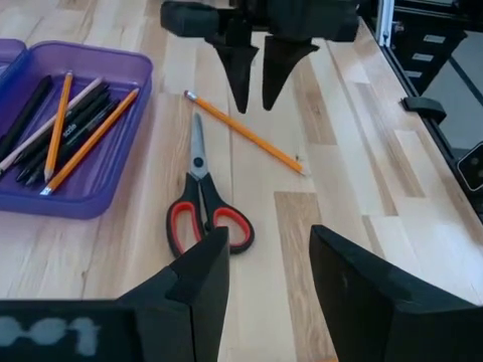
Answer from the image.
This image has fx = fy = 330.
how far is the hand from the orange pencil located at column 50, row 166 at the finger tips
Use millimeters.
263 millimetres
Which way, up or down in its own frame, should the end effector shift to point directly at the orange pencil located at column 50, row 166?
down
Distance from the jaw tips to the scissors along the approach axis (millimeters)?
213 millimetres
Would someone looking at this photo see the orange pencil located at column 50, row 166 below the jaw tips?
nope
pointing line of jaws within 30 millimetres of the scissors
nope
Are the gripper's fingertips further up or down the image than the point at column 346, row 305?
up
